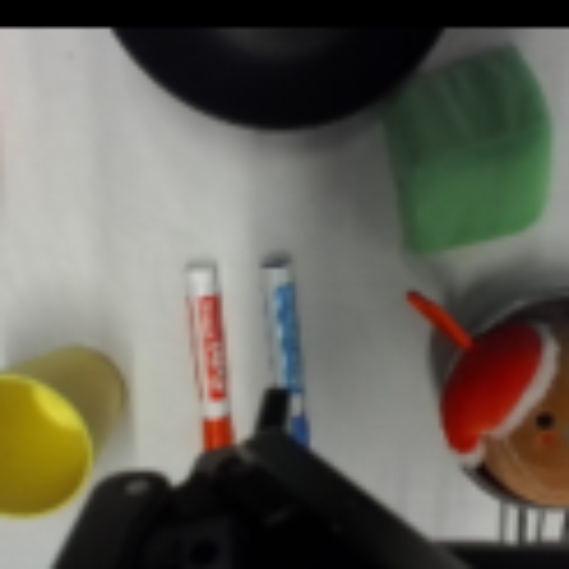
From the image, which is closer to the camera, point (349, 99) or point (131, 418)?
point (349, 99)

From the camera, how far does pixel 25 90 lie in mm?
331

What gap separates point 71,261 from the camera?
348 mm

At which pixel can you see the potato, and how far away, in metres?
(548, 469), 0.265 metres

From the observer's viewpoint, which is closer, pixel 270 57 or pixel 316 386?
pixel 270 57

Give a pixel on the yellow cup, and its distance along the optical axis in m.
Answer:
[25,437], 0.344 m

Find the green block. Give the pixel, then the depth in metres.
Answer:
[474,150], 0.278 metres

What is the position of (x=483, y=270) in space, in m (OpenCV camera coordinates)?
(0.121, -0.008, 0.333)

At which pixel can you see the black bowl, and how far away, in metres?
(275, 67), 0.308 metres

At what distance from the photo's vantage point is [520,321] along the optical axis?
291 millimetres

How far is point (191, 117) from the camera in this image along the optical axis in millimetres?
328

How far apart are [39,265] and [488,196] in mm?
261

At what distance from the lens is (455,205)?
288 mm

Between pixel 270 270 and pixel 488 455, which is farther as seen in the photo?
pixel 270 270

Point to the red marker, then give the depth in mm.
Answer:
[210, 358], 340 mm

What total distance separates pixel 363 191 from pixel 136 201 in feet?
0.433

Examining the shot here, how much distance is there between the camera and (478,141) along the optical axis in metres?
0.278

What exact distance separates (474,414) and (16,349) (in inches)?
10.92

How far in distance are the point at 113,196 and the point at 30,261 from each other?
6.5cm

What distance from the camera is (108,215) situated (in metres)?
0.341

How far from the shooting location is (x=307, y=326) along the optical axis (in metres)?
0.345

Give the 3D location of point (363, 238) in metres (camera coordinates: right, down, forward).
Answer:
(0.047, -0.027, 0.333)
